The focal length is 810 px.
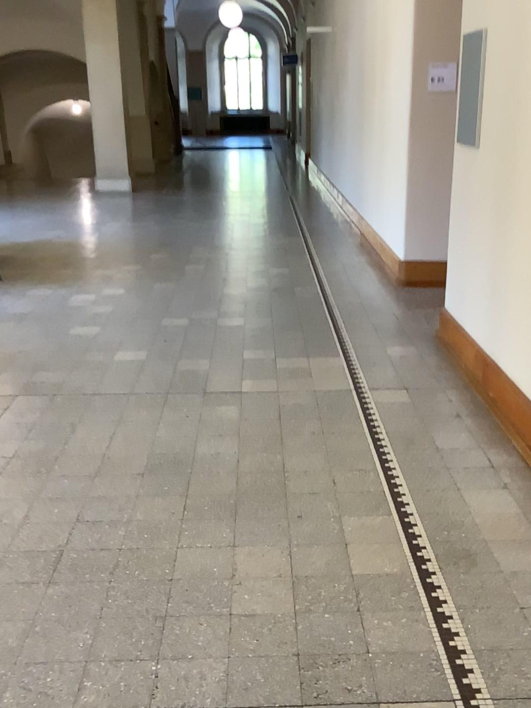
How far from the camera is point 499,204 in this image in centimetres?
413

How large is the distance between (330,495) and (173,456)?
2.52 feet

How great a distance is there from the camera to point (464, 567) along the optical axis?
2.72 meters

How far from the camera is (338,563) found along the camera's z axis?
9.09 feet

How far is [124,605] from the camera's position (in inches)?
100

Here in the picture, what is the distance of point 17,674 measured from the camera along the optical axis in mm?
2245

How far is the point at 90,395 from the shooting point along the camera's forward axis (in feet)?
14.2

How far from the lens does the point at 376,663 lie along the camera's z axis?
2267mm

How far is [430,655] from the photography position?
90.0 inches

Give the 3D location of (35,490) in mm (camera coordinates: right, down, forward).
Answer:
(-932, 557, 3310)

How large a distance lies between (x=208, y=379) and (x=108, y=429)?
804 mm

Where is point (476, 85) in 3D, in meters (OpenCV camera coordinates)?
(1.16, -1.48, 4.48)

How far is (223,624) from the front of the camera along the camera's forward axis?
2452mm

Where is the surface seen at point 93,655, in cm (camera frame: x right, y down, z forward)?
(-49, 86, 232)

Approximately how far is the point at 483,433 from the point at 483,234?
1192 mm
